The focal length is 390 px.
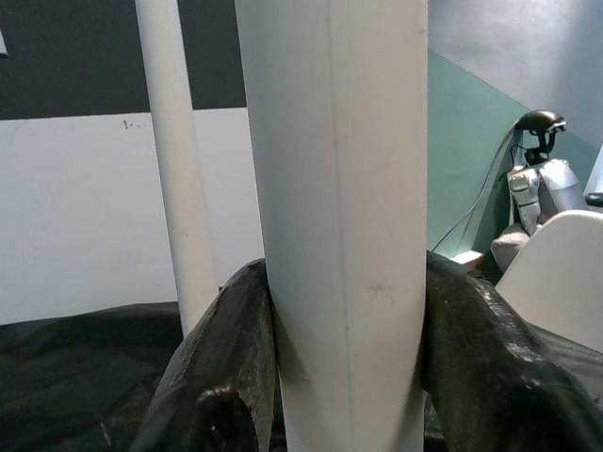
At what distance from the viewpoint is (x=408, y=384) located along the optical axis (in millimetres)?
78

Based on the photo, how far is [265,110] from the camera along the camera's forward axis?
68 millimetres

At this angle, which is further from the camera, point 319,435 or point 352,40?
point 319,435

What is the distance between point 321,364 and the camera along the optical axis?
76 mm

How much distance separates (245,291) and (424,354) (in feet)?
0.13

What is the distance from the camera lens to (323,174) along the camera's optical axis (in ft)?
0.21

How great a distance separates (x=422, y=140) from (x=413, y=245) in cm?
1.8

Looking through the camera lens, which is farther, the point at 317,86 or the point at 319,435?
the point at 319,435

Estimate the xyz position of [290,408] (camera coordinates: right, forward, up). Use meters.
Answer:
(-0.003, 0.087, -0.041)

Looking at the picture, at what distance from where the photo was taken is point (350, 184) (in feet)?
0.21

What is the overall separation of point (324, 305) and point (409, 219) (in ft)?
0.07

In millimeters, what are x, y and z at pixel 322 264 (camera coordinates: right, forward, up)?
(3, 69, -7)

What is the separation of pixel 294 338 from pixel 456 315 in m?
0.03

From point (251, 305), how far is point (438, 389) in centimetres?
3.8

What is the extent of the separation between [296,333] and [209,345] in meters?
0.02

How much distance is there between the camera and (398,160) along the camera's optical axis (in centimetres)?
6.4

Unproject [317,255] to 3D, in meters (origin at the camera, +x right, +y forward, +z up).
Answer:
(0.002, 0.069, -0.005)

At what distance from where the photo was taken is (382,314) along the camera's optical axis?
0.07 meters

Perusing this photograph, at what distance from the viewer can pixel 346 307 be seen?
71 millimetres

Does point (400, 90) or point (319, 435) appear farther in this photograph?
point (319, 435)

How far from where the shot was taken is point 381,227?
66 millimetres
